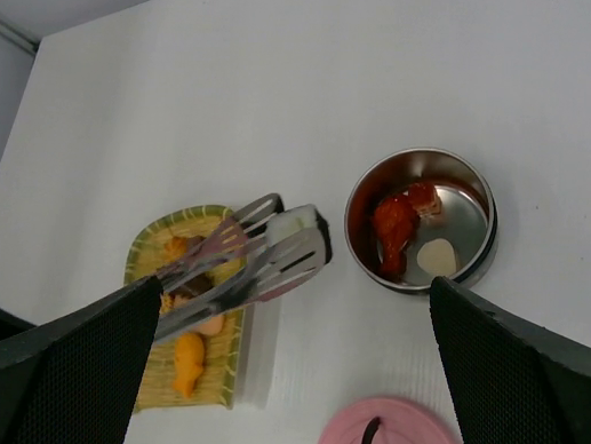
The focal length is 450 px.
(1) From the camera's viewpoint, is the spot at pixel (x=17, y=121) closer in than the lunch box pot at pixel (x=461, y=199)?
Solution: no
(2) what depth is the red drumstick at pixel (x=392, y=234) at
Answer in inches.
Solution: 15.5 inches
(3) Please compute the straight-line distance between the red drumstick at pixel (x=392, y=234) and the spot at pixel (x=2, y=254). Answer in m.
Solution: 0.639 meters
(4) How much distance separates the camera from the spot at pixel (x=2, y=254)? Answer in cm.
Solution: 71.5 centimeters
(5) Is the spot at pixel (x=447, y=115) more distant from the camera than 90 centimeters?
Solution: no
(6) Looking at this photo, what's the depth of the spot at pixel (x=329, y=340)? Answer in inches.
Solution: 16.6 inches
